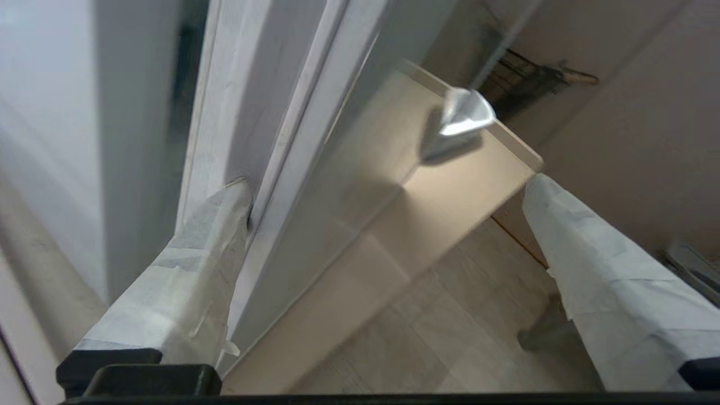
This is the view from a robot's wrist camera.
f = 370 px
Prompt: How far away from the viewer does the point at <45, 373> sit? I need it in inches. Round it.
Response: 10 inches.

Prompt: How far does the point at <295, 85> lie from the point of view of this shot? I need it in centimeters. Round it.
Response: 13 centimeters.

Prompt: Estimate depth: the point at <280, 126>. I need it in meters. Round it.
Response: 0.14 meters.

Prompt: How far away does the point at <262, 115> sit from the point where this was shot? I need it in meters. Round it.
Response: 0.13 meters.

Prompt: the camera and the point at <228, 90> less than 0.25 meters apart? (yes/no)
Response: Yes.

